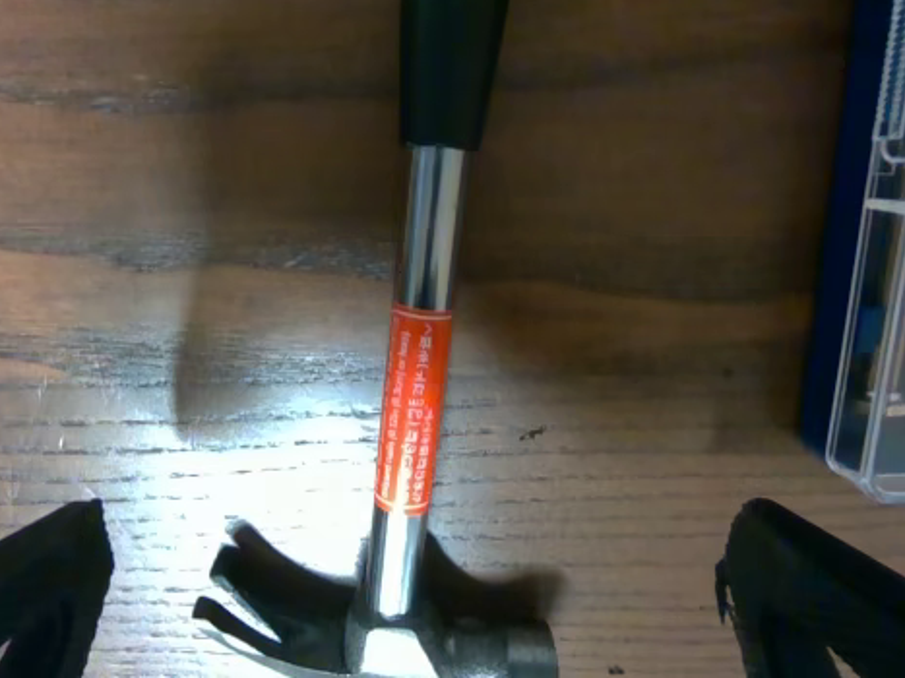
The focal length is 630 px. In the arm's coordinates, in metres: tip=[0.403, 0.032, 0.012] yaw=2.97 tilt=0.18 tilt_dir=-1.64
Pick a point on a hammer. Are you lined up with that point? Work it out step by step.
Hammer: at (425, 622)
Going straight down, the gripper lands at: (384, 518)
Error right in the image ≈ 0.007 m
Error up in the image ≈ -0.022 m
Image right, in the arm's axes = (cos(yaw), sin(yaw)) = (cos(2.97), sin(2.97)) = (-0.985, 0.171)
Image up, in the arm's axes = (-sin(yaw), cos(yaw)) = (-0.171, -0.985)
Move = error right × image right + error up × image up = 0.007 × (-0.985, 0.171) + (-0.022) × (-0.171, -0.985) = (-0.003, 0.023) m
Goal = tip + move = (0.403, 0.032) + (-0.003, 0.023) = (0.400, 0.055) m
Distance to move = √((-0.003)² + 0.023²) = 0.023 m
Lined up (within 0.02 m)? 0.023 ≥ 0.02, so no
